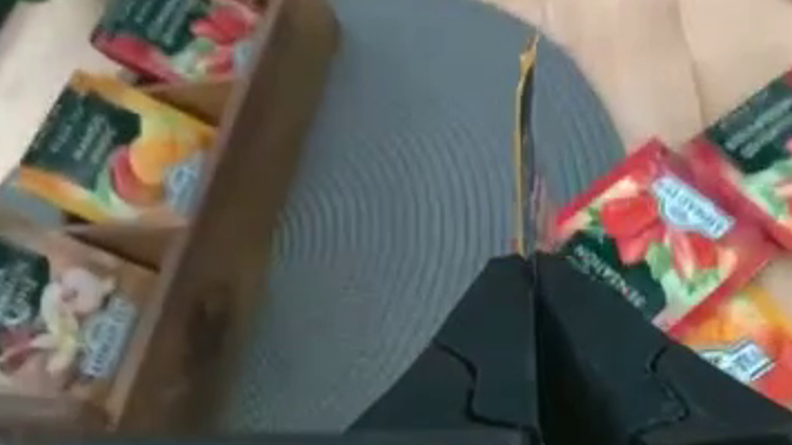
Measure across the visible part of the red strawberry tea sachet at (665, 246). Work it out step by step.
Real size ≈ 6.2 cm
Endpoints: (595, 183), (723, 297)
Apparent size = √((723 - 595)² + (297 - 183)²) = 171 px
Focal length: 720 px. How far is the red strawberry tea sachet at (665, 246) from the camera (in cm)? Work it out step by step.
Distance = focal length · real size / apparent size = 720 · 6.2 / 171 = 26.1 cm
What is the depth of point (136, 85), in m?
0.353
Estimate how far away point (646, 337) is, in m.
0.076
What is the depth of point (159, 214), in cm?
30.8
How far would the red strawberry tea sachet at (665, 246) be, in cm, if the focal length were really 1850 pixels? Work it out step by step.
Distance = focal length · real size / apparent size = 1850 · 6.2 / 171 = 67.1 cm
